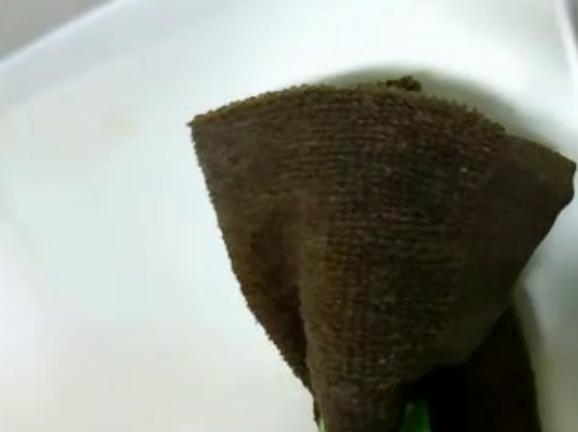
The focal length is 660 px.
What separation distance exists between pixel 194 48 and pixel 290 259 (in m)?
0.074

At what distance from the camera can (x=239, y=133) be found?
0.125 meters

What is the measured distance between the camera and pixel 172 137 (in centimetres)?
17.6

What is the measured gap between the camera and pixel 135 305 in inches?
7.56

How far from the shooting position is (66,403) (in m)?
0.213

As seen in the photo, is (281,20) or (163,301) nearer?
(281,20)

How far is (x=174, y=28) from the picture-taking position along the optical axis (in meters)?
0.170

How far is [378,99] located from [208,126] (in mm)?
35

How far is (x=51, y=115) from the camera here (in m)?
0.191

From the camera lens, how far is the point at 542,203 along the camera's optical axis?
0.122 metres

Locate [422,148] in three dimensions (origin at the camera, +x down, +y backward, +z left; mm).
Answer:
(-12, -113, -23)

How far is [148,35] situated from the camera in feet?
0.568

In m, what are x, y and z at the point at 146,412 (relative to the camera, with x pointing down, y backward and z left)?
(0.061, -0.199, 0.045)

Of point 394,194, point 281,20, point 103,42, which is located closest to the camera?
point 394,194

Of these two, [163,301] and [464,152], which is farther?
[163,301]

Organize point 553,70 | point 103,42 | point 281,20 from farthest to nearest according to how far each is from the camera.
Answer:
point 103,42, point 281,20, point 553,70

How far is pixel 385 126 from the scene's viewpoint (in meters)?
0.113

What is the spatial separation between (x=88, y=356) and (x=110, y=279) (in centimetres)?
3.0

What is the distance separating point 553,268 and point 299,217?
0.067 m

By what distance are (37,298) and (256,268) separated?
0.112 meters

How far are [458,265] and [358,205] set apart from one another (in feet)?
0.070

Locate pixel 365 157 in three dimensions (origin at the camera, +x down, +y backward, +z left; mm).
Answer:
(-10, -113, -13)

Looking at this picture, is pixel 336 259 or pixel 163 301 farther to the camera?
pixel 163 301
